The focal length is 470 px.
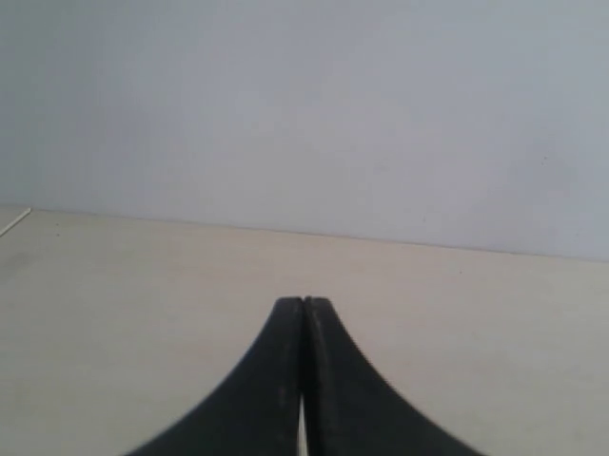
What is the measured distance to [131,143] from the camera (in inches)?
25.64

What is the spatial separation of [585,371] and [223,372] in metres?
0.385

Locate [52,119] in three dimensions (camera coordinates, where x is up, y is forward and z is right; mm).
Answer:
(117, 633, -335)

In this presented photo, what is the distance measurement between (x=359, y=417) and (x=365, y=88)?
575 millimetres

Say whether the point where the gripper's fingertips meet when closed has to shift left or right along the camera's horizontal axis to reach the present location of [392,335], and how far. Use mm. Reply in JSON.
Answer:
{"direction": "right", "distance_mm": 99}

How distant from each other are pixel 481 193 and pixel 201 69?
0.431m

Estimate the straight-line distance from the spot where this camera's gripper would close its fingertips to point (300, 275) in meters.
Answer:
0.506

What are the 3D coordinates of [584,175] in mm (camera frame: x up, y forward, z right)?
(45, 675, 402)

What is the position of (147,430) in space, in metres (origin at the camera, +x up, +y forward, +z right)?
(-0.184, 0.388, -0.127)

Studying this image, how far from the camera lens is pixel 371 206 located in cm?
70.4

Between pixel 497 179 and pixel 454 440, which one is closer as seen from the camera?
pixel 454 440

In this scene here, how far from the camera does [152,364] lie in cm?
45.4

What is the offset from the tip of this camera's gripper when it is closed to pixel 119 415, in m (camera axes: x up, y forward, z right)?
(-0.144, 0.279, -0.156)

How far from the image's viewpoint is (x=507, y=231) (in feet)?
2.380

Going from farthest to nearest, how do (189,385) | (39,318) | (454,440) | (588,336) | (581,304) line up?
(581,304) > (588,336) > (39,318) > (189,385) > (454,440)

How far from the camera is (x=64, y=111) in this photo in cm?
62.7

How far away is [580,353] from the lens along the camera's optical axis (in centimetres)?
53.4

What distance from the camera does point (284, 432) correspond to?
0.207 ft

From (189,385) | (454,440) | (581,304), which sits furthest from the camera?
(581,304)

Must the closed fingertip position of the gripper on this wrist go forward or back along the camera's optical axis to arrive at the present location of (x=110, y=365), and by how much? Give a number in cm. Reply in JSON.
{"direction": "forward", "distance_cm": 32.9}

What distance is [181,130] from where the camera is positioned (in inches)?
25.19

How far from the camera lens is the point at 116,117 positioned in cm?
63.1

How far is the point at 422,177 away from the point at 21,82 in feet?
1.806

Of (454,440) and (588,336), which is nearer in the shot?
(454,440)

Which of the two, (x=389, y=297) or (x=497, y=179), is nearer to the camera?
(x=389, y=297)

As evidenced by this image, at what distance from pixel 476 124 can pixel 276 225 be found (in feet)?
1.046

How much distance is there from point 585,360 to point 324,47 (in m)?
0.469
